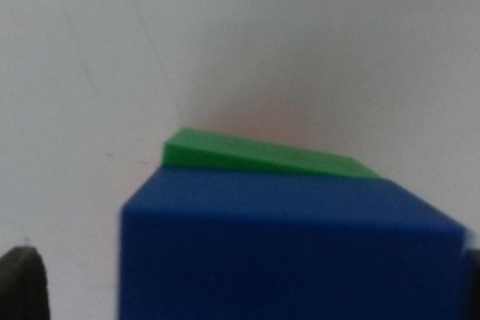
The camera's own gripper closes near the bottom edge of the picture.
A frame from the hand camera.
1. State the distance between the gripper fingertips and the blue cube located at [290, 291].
Distance from the fingertips to the blue cube located at [290, 291]: 14 millimeters.
